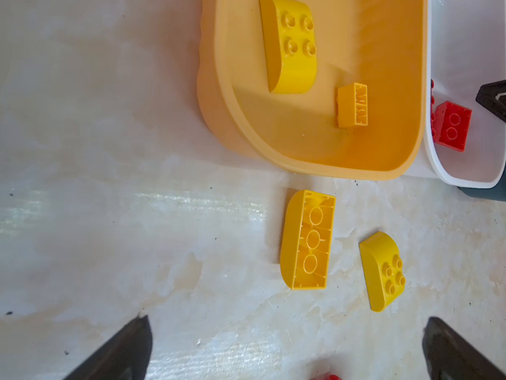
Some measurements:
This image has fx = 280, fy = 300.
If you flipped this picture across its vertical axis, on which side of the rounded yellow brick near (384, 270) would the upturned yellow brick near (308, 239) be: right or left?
Right
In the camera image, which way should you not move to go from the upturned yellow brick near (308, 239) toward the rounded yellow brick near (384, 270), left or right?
Left
